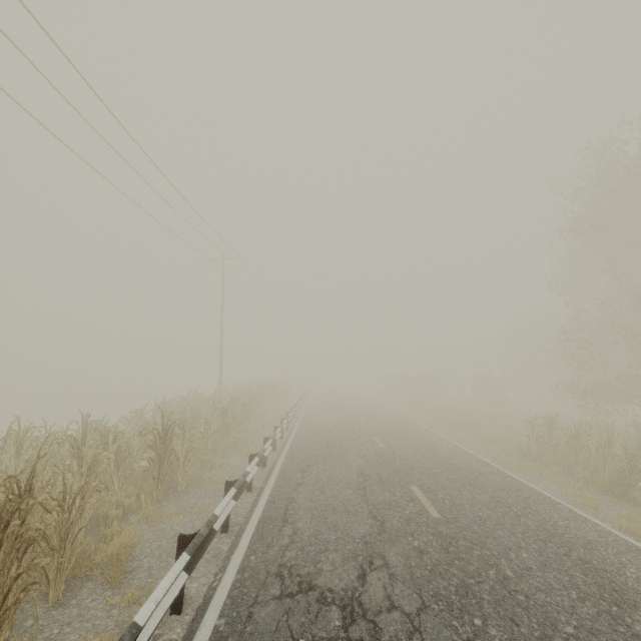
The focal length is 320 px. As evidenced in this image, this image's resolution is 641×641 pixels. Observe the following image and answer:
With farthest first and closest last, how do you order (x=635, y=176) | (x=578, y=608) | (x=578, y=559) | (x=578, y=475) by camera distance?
(x=635, y=176) > (x=578, y=475) > (x=578, y=559) > (x=578, y=608)

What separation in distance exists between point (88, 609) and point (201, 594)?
1350 millimetres

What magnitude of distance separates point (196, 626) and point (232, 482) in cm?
246

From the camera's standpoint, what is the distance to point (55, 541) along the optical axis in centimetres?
409

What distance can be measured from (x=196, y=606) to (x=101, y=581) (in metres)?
1.59

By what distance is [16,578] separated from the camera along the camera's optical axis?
3045 mm

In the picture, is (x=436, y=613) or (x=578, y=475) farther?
(x=578, y=475)

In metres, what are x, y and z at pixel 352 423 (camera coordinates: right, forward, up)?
(1.74, 17.66, -5.66)

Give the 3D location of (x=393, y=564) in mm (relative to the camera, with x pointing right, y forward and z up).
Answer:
(1091, 4816, -3665)

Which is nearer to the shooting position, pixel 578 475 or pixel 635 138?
pixel 578 475

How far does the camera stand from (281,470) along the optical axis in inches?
368

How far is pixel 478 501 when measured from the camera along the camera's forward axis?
7426 millimetres

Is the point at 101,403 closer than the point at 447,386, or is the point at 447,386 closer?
the point at 101,403

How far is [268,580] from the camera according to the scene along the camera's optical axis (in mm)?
4441

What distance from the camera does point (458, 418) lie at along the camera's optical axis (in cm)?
1945

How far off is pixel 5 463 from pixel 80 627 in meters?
6.41

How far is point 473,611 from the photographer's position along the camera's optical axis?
12.8ft

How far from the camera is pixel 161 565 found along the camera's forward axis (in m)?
4.98

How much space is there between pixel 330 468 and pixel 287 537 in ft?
13.3

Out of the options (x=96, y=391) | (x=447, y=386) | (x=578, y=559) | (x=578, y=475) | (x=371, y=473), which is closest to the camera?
(x=578, y=559)
